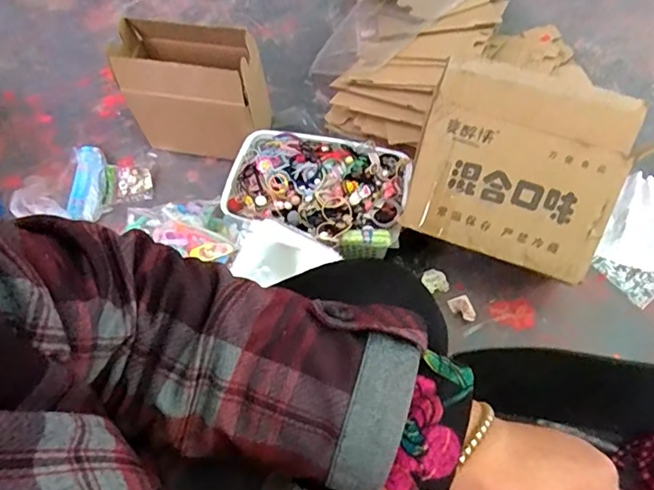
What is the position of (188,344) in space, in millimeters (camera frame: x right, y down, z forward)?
(-74, 53, 278)

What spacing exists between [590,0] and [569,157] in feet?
2.366

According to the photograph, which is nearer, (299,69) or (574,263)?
(574,263)

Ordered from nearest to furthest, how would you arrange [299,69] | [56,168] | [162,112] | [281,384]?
[281,384] < [162,112] < [56,168] < [299,69]

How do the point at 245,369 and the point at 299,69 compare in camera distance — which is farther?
the point at 299,69

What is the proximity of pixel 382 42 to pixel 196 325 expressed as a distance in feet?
2.772

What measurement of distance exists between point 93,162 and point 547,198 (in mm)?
824

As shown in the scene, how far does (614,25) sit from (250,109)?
0.869 meters

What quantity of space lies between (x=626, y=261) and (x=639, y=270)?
0.92 inches

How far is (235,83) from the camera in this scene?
0.813 metres

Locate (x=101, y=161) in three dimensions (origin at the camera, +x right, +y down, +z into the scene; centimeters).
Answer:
(-44.5, -16.6, 102.7)

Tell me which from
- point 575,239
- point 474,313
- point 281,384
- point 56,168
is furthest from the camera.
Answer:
point 56,168

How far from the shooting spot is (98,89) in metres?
1.104

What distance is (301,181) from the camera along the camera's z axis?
83.3 cm

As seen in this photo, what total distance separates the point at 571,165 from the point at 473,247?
0.173m

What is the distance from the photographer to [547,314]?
832 millimetres

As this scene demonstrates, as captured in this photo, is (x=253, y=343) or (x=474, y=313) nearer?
(x=253, y=343)

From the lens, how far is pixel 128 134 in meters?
1.041

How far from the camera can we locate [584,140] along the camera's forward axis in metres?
0.717

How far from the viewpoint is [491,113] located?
73.8 cm

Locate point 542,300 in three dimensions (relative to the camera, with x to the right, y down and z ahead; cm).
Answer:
(35.1, 9.1, 84.4)

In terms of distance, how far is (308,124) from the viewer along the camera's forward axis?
1027 millimetres

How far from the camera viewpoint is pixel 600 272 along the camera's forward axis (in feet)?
2.803
